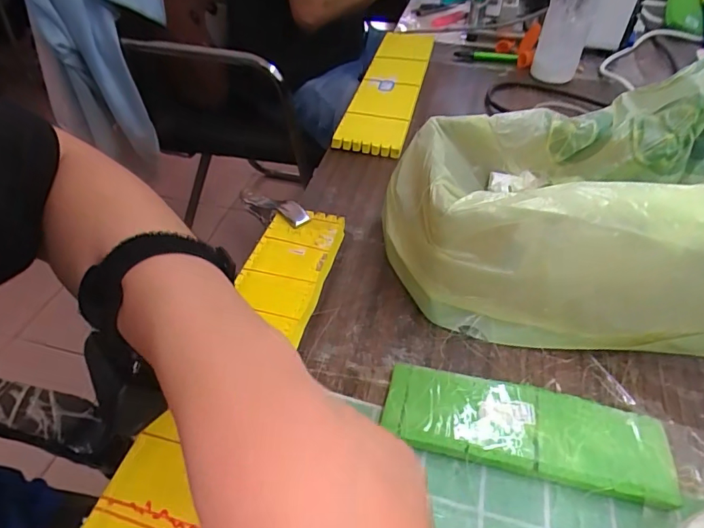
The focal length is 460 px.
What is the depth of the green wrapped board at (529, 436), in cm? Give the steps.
Edge pixels: (385, 398), (675, 468)
True span: about 19.7 cm
Span in pixels = sqrt((675 - 385)^2 + (468 - 398)^2) = 298 px
Distance from the camera = focal length * true span / span in pixels = 460 * 19.7 / 298 = 30.4 cm
